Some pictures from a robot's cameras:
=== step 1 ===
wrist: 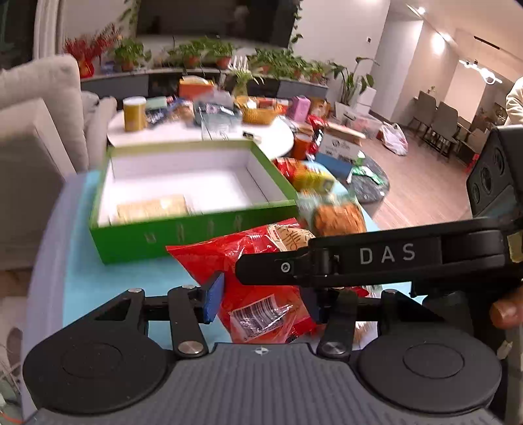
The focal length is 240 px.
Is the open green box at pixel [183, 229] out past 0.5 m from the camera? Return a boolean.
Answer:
False
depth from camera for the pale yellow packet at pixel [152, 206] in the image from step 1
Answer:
0.32 m.
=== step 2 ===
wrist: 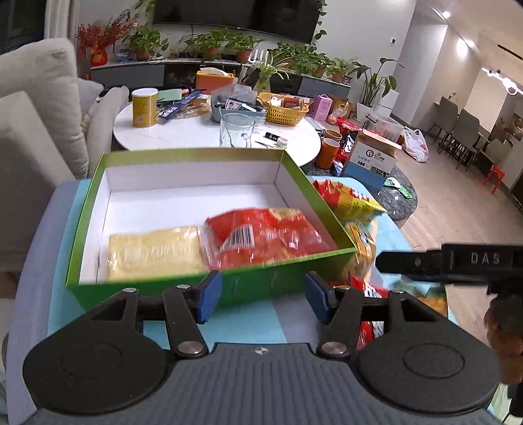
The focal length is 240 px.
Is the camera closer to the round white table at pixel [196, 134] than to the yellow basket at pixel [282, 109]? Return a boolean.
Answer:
True
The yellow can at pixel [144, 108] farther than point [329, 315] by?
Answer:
0.54 m.
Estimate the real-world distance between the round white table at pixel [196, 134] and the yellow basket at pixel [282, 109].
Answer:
0.33 m.
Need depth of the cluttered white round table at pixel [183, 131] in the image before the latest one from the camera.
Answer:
0.82 m.
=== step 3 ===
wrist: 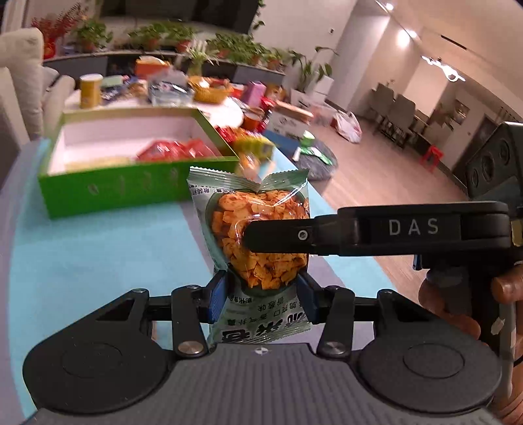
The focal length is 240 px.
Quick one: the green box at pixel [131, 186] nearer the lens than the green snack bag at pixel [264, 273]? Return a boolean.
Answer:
False
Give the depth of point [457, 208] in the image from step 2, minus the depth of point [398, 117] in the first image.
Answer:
-1.83 m.
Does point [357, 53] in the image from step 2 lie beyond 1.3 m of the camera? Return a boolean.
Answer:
True
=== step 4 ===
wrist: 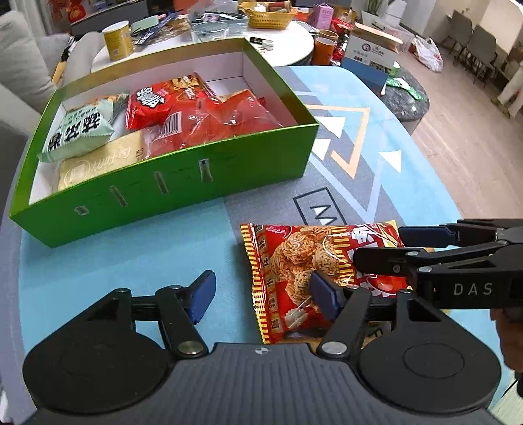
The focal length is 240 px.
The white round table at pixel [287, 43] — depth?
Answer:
0.61 m.
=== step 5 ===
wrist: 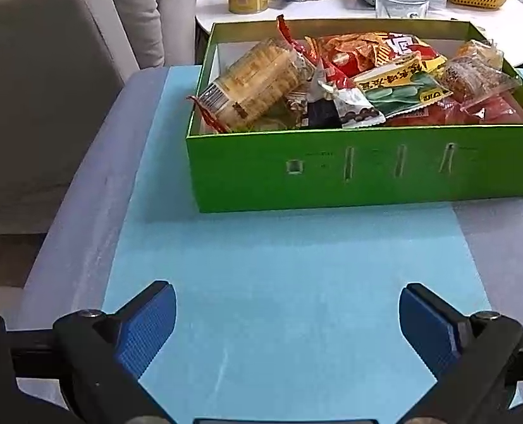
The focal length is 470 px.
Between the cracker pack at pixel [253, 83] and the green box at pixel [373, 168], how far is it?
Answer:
0.10 m.
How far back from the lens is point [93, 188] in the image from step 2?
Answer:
0.23 m.
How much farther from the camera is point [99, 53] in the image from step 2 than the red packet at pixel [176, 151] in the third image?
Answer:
1.05 m.
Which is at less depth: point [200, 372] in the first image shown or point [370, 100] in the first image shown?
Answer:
Point [200, 372] in the first image shown.
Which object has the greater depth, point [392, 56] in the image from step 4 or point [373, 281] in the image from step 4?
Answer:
Point [392, 56] in the image from step 4.
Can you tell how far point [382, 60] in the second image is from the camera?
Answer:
2.08 m.
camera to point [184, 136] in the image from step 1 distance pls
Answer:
0.79 m.
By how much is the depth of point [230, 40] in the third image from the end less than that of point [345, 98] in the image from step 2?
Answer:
0.42 m.
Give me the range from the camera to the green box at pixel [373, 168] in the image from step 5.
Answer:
0.32 m.
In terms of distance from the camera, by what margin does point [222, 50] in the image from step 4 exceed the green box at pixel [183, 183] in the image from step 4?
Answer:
0.08 m.
